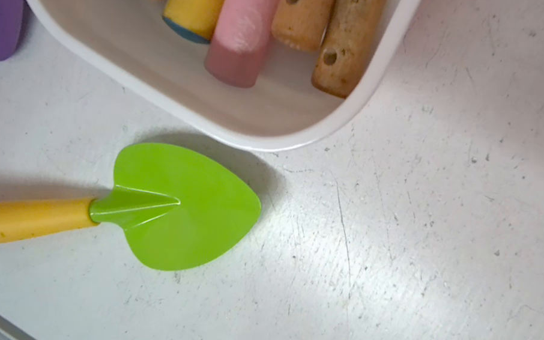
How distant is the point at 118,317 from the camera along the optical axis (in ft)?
0.948

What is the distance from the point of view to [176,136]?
0.246m

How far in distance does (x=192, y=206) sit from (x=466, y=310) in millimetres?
160

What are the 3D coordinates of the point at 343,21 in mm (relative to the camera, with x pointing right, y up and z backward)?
(32, 60, -171)

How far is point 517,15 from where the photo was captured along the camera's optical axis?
0.164 m

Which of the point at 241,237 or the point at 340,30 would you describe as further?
the point at 241,237

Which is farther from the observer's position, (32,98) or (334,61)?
(32,98)

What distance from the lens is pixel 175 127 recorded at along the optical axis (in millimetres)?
245

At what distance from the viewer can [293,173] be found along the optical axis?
22.2 centimetres

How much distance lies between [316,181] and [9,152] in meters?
0.209

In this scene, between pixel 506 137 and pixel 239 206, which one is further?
pixel 239 206

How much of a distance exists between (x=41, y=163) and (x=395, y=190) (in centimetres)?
22.7

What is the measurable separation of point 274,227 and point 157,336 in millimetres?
112

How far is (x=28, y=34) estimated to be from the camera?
0.273 meters

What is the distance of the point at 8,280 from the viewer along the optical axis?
1.053 feet

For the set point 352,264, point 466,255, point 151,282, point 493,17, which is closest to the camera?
point 493,17

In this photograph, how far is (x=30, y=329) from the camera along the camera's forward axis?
323mm

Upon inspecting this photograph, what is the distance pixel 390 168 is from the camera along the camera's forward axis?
0.199 meters

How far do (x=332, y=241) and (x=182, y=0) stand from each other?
0.133 metres

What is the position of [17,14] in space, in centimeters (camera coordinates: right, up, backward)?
(-14.5, 8.5, -26.5)

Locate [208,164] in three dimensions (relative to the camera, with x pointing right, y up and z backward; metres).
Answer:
(-0.032, 0.003, -0.227)

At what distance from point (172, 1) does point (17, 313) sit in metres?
0.251

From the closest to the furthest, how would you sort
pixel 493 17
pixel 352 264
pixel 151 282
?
pixel 493 17, pixel 352 264, pixel 151 282
